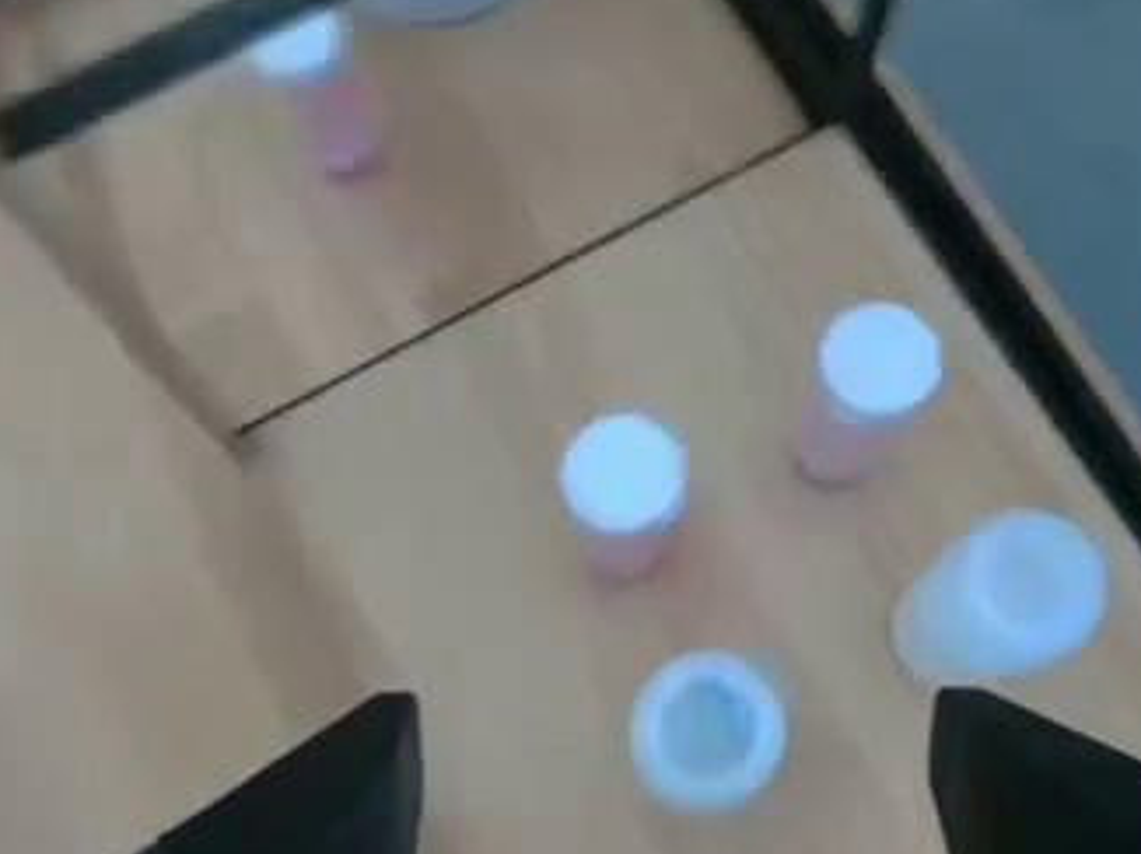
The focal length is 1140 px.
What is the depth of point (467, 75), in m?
0.399
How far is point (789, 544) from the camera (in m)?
0.304
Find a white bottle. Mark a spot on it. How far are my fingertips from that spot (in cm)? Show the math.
Where the fingertips would meet: pixel (681, 729), depth ≈ 10.9 cm
White bottle: pixel (1002, 614), depth ≈ 24.2 cm
Ahead = object depth - fingertip depth = 24.2 - 10.9 = 13.3 cm
Right of the fingertips ≈ 8.2 cm
Down from the fingertips ≈ -0.2 cm
Straight-line distance = √(ahead² + right² + down²) = √(13.3² + 8.2² + (-0.2)²) = 15.6 cm
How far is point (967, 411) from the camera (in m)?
0.308
